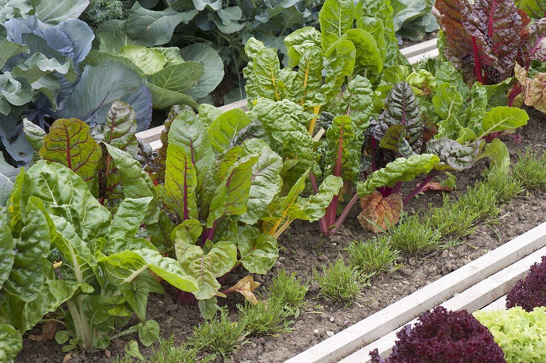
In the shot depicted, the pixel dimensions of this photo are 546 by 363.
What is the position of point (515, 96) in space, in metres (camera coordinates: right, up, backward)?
(1.21, 0.42, -3.23)

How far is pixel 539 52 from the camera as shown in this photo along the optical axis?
10.2 feet

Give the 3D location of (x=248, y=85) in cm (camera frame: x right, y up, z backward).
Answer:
(-11, 41, -280)

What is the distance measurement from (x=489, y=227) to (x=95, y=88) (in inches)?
70.8

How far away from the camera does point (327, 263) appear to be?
99.7 inches

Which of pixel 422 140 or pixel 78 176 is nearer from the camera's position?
pixel 78 176

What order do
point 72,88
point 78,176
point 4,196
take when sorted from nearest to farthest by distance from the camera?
point 78,176 → point 4,196 → point 72,88

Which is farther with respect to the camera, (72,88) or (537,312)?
(72,88)

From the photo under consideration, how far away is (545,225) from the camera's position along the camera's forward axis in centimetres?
274

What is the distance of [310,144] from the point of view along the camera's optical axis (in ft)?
8.14

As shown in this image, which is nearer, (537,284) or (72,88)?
(537,284)

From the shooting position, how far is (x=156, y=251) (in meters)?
1.88

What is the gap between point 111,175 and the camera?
2291mm

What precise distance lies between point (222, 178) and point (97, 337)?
0.64 m

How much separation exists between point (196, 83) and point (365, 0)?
3.17ft

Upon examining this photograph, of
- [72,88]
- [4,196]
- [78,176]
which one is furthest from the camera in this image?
[72,88]

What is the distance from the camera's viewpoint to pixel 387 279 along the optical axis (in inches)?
97.3

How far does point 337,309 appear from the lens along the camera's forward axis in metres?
2.32

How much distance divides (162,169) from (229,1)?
5.79 feet

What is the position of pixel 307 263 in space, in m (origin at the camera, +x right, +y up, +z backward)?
(0.13, -0.32, -2.53)

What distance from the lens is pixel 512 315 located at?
6.81ft

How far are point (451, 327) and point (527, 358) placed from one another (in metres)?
0.27

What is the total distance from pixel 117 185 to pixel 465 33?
179 cm
